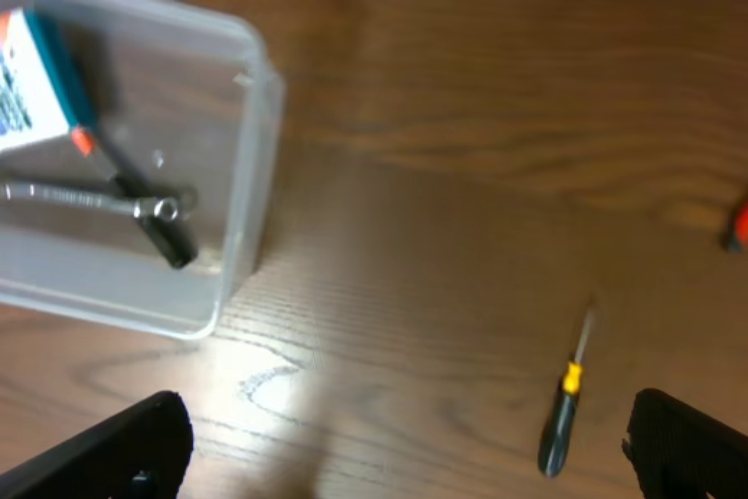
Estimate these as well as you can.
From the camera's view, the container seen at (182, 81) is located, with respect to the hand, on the left.
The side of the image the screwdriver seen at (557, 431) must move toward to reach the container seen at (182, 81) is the left.
